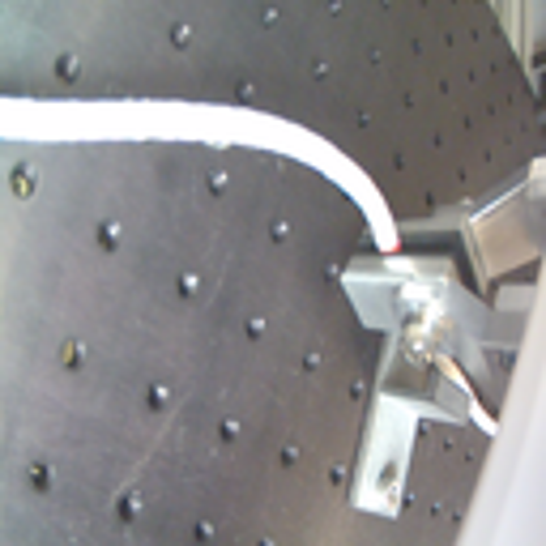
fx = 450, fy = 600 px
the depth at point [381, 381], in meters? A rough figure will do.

About 0.17 meters.

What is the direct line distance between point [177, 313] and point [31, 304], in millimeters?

About 39 millimeters.

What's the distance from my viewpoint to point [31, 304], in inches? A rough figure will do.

About 4 inches.

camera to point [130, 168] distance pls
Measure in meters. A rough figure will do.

About 0.11 meters.

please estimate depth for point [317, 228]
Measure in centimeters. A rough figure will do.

About 15 centimeters.

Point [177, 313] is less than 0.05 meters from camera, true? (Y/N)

N.

